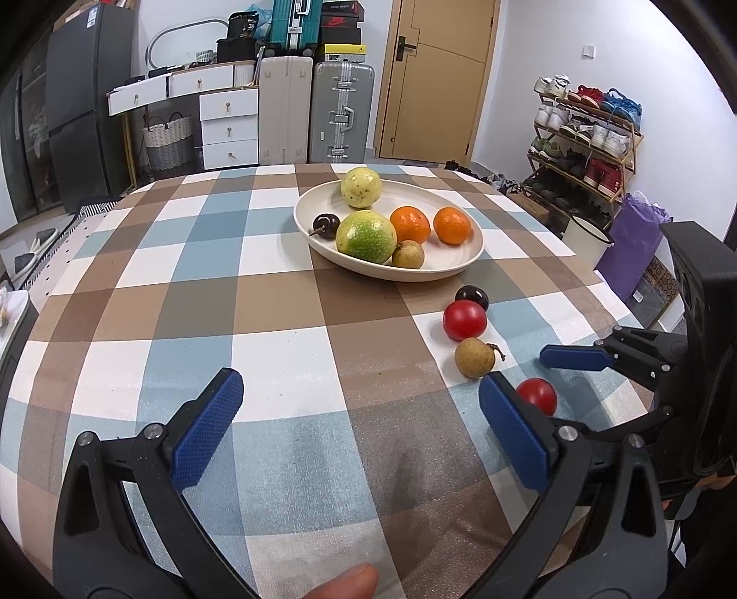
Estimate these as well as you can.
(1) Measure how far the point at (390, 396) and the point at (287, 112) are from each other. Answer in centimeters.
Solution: 180.0 cm.
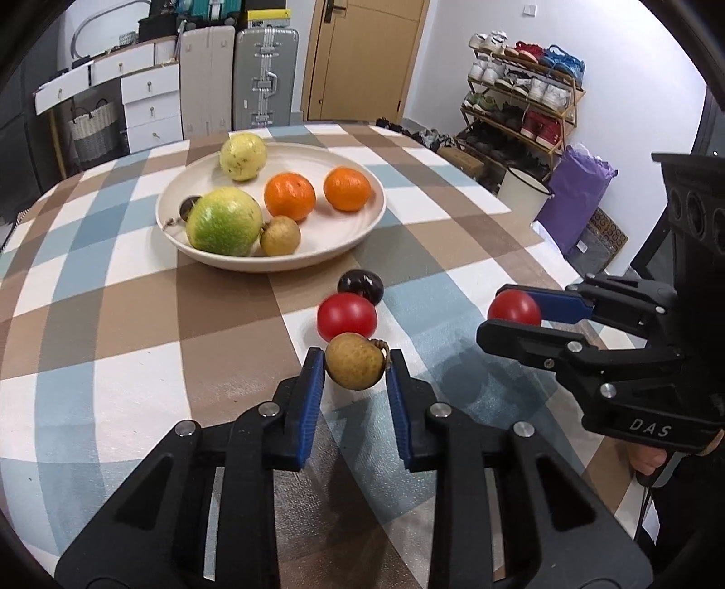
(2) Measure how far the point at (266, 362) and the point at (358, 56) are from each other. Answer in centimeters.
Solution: 256.4 cm.
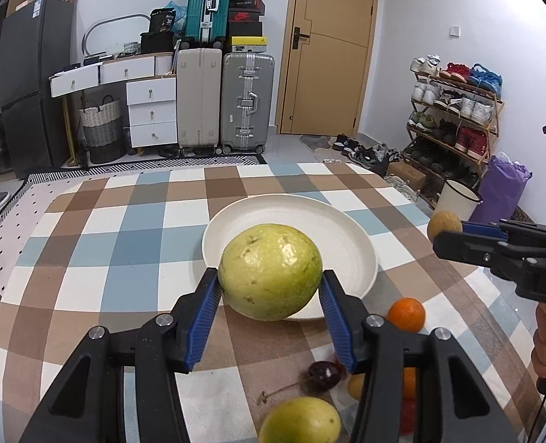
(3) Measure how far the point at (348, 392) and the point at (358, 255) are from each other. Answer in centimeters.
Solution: 19.9 cm.
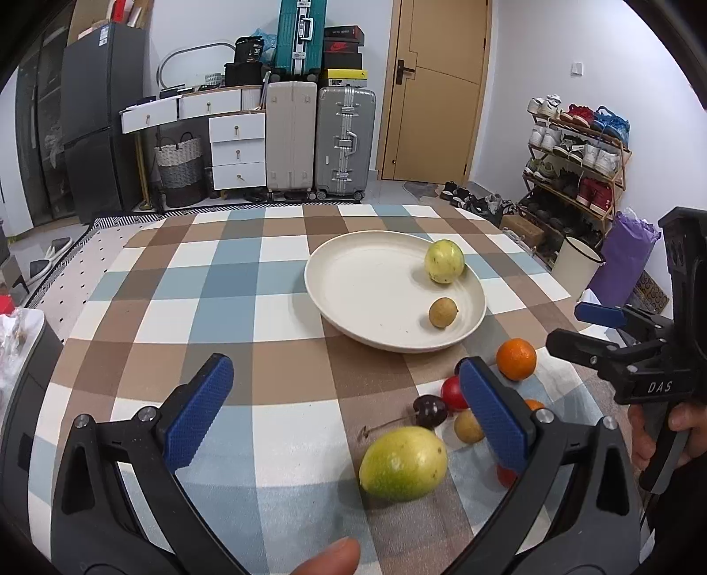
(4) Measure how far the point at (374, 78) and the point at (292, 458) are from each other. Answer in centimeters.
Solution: 247.9 cm.
